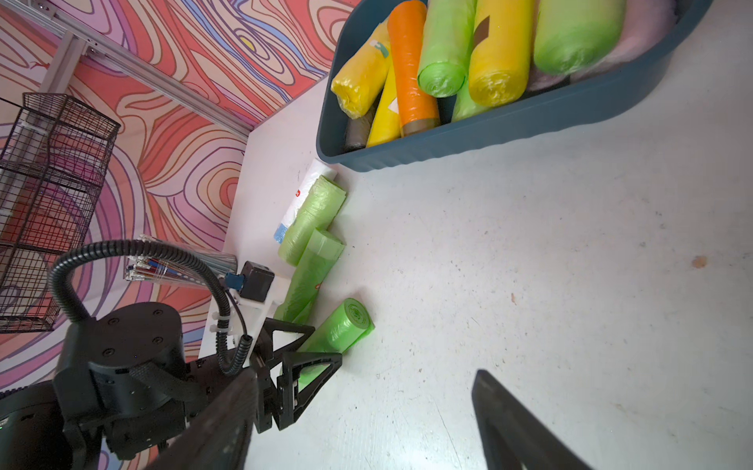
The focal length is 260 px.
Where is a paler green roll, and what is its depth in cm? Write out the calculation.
Location: (320, 208)
Endpoints: (288, 263), (333, 183)
Span in pixels = √((333 − 288)² + (263 − 183)²) = 92 px
Physical span ≈ 13.6 cm
Depth = focal length × physical span ÷ span in pixels = 260 × 13.6 ÷ 92 = 38.4 cm
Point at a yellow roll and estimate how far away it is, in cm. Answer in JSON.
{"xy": [503, 36], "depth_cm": 20.8}
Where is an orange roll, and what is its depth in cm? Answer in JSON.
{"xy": [417, 105], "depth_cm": 29.3}
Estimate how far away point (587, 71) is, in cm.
19.7
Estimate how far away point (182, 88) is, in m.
0.693
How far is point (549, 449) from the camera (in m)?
0.062
